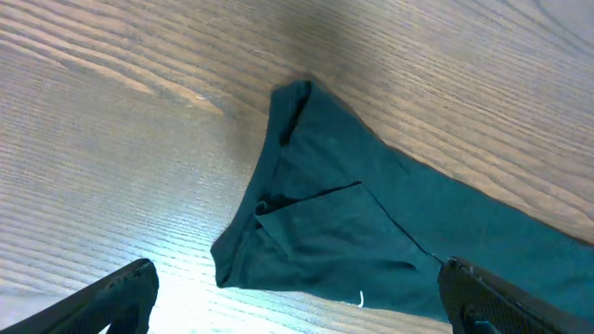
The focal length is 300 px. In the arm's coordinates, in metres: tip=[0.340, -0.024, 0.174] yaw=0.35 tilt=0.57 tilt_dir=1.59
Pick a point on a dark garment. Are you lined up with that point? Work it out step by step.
Dark garment: at (354, 219)
Where the gripper would land: (256, 220)
Gap right in the image ≈ 0.094 m
Gap up in the image ≈ 0.000 m
Image right, in the arm's axes = (cos(yaw), sin(yaw)) = (cos(0.35), sin(0.35)) = (0.939, 0.343)
Image up, in the arm's axes = (-sin(yaw), cos(yaw)) = (-0.343, 0.939)
Move = gap right × image right + gap up × image up = 0.094 × (0.939, 0.343) + 0.000 × (-0.343, 0.939) = (0.088, 0.032) m
Goal = tip + move = (0.340, -0.024) + (0.088, 0.032) = (0.428, 0.008) m
Length of the move = √(0.088² + 0.032²) = 0.094 m
Lined up (within 0.02 m)? 0.094 ≥ 0.02, so no
